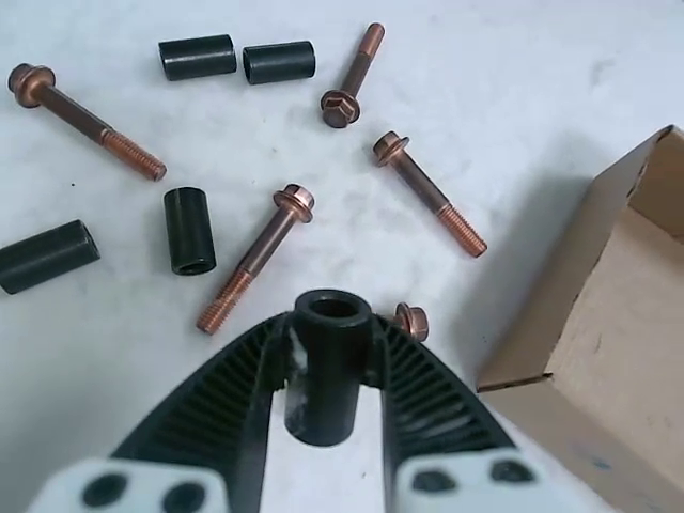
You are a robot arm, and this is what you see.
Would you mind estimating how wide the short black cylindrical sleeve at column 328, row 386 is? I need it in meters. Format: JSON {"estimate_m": 0.019}
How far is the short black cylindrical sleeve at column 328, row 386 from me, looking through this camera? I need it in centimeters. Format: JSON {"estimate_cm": 11.9}
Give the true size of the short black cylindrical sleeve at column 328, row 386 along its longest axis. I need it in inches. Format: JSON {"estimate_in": 1.6}
